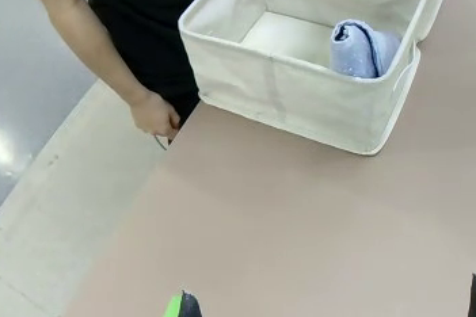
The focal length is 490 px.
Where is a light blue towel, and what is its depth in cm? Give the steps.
Position in the image: (362, 52)
Edges: (354, 76), (370, 27)
Size in the image = √((370 - 354)² + (76 - 27)²) = 52 px
Real size ≈ 5.7 cm
Depth = focal length · real size / size in the image = 490 · 5.7 / 52 = 53.7 cm
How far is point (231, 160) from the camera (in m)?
0.646
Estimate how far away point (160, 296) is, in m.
0.552
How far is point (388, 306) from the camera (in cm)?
52.5
